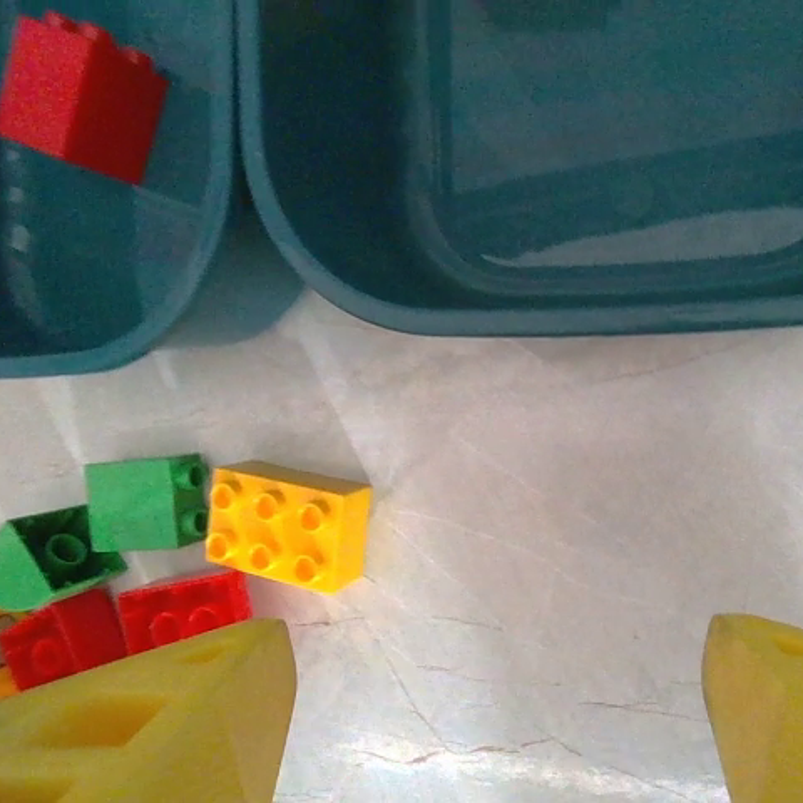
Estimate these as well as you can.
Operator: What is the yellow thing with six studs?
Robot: A toy building brick
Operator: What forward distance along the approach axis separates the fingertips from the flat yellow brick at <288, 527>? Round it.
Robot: Measured along the approach axis, the fingertips are short of the flat yellow brick at <288, 527> by 10 cm.
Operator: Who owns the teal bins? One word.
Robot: Unknown
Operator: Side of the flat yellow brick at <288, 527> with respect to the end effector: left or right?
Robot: To bring the tool in line with the flat yellow brick at <288, 527>, nudge it left.
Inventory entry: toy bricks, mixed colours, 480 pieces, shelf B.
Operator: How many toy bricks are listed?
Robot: The inventory lists 480 pieces.
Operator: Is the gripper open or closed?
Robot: It's open
